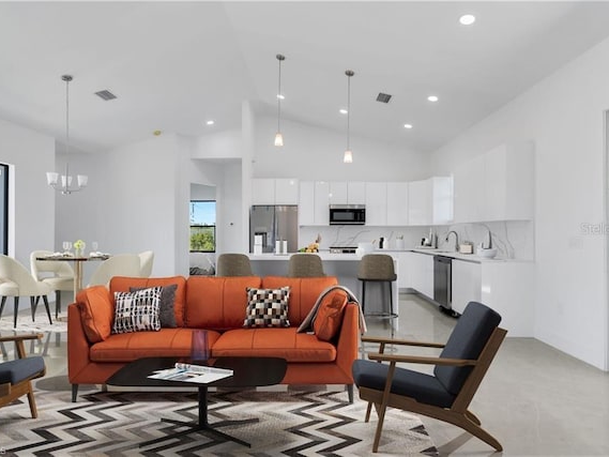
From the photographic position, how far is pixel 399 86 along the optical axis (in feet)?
22.0

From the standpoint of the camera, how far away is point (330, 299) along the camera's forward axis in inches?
148

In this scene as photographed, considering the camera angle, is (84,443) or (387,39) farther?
(387,39)

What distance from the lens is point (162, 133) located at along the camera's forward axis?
9.84m

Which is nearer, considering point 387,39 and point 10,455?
point 10,455

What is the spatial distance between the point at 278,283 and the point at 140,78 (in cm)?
428

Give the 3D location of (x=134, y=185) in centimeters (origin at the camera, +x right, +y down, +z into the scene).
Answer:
(-337, -85, 997)

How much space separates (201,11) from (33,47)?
1833 millimetres

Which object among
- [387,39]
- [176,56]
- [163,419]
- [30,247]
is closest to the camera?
[163,419]

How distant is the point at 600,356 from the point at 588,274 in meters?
0.74

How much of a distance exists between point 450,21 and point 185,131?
6.47 m

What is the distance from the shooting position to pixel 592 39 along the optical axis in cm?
444

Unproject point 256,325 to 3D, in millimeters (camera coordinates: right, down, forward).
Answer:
(-394, 795, 4123)

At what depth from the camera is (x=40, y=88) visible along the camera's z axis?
645 centimetres

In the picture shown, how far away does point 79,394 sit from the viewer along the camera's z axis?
3694 mm

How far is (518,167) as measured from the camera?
5.86 metres

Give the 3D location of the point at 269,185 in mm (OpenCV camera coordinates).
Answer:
(-661, -799, 9426)

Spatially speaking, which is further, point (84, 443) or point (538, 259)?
point (538, 259)

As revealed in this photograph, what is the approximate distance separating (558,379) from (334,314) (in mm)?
2029

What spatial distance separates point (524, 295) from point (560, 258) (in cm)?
78

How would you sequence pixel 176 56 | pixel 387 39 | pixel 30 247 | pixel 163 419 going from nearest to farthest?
1. pixel 163 419
2. pixel 387 39
3. pixel 176 56
4. pixel 30 247

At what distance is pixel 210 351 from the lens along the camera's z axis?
10.9 ft

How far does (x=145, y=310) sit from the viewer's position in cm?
400
